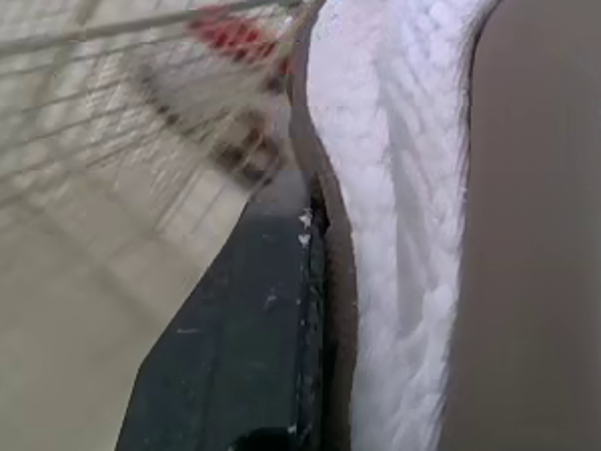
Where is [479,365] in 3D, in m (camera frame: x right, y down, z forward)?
(0.014, 0.011, 0.062)

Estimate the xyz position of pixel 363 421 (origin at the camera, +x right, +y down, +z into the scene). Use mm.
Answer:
(5, 16, 65)

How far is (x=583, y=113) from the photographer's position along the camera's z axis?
0.068m

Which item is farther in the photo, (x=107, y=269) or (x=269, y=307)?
(x=107, y=269)

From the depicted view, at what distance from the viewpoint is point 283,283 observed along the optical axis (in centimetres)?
6.7

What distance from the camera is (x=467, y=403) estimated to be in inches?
2.44

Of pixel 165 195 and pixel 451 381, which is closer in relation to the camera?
pixel 451 381

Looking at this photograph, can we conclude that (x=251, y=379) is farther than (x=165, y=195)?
No

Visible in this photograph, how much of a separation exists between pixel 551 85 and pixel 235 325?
0.034 m

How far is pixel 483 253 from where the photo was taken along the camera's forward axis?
65 mm

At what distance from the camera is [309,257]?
0.070 meters

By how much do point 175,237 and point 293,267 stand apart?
38.5cm

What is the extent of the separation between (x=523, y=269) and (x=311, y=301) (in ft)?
0.058

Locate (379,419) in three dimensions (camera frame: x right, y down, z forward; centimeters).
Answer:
(0.6, 1.5, 6.5)

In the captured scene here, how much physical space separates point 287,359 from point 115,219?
38.2 centimetres

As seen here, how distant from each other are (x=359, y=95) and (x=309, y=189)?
1.0 cm

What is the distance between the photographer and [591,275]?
63 millimetres

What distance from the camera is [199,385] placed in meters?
0.063

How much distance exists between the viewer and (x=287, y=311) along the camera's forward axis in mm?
65

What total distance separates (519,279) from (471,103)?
0.67 inches

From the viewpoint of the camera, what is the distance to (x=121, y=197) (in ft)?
1.454
